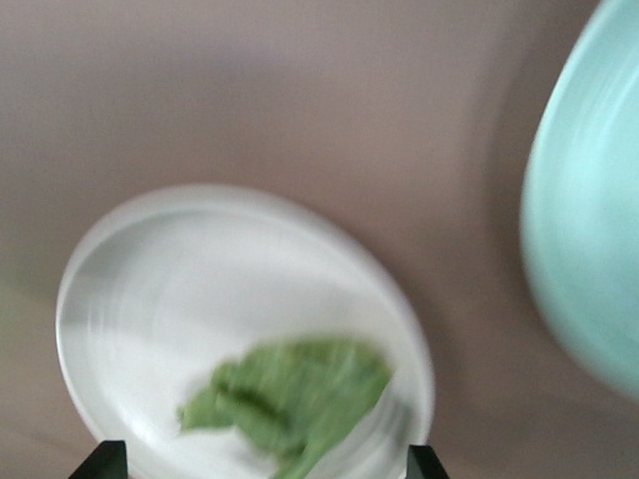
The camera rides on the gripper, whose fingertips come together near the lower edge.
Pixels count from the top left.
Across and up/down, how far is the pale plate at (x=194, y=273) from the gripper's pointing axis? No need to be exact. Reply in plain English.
It's 4 cm left and 6 cm up.
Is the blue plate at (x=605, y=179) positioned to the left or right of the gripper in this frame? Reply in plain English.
Right!
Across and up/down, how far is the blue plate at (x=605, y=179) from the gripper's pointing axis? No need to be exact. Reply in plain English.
It's 12 cm right and 10 cm up.
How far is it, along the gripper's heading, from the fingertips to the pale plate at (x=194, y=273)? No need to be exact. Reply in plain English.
Looks like 8 cm.
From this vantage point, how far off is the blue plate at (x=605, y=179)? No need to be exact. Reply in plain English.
It's 17 cm away.
